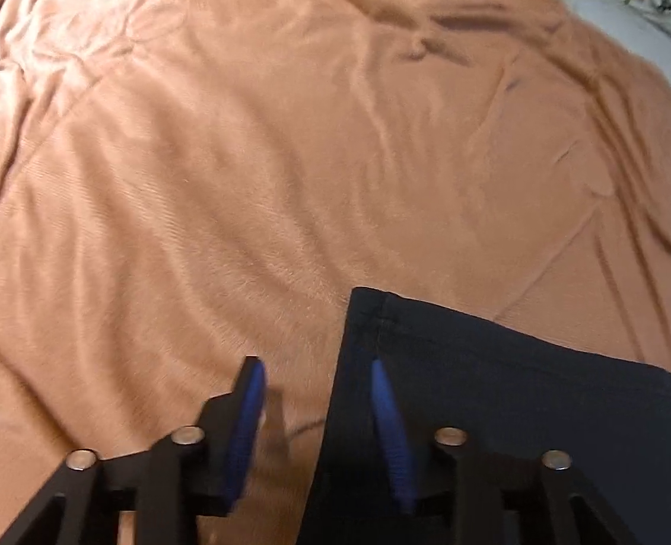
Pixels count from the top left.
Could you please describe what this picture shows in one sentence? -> A black robotic gripper with blue-tinted fingertips is positioned over a dark piece of fabric lying on a wrinkled orange-brown cloth.
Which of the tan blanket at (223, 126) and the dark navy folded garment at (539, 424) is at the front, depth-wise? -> The dark navy folded garment is the nearer one.
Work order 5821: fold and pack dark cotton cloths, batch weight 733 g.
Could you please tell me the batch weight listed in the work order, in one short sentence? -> The batch weight listed is 733 g.
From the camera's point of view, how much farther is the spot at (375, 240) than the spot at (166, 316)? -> Depth difference is 0.038 m.
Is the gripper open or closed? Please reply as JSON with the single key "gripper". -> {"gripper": "open"}
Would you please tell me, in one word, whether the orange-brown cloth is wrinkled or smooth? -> Wrinkled
